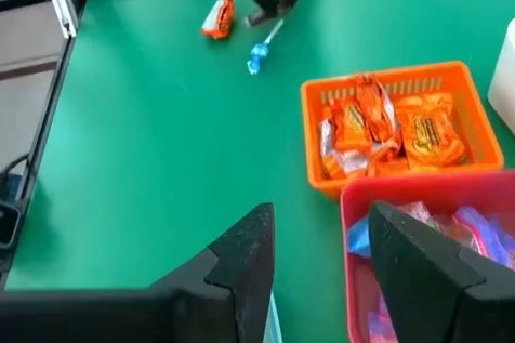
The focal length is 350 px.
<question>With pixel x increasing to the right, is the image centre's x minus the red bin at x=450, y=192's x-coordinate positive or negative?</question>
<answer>Negative.</answer>
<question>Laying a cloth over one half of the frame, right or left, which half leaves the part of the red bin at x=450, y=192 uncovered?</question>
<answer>Left.</answer>
